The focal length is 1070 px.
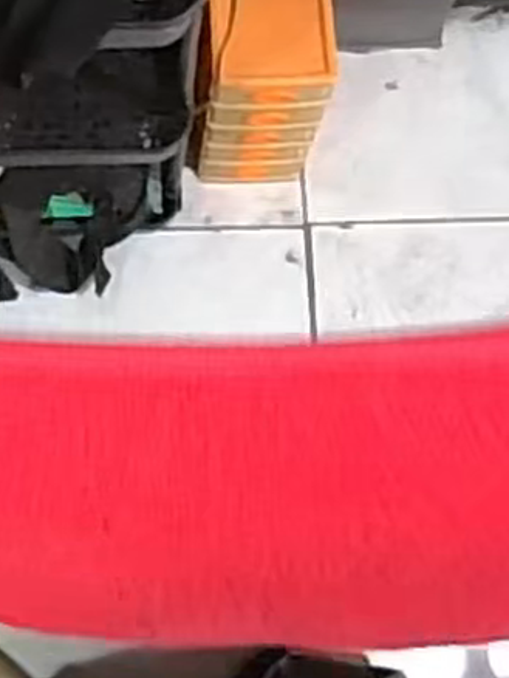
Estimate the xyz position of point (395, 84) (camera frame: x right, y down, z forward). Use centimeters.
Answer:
(18.4, -33.5, 139.7)

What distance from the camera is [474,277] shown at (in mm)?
1365

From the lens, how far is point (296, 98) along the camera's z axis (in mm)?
1114

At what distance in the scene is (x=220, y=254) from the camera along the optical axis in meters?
1.33

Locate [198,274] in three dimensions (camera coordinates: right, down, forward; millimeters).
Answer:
(-70, -81, 1319)

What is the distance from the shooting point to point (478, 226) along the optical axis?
137.0 centimetres

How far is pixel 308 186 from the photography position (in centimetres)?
135.6

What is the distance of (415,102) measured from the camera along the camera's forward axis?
4.586ft

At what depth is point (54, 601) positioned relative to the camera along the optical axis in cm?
30.8

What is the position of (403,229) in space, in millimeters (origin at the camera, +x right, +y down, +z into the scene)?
(186, -141, 1371)

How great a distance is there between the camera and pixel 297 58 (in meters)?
1.09

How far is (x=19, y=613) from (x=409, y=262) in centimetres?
110.4

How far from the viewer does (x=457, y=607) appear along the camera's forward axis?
1.026 ft
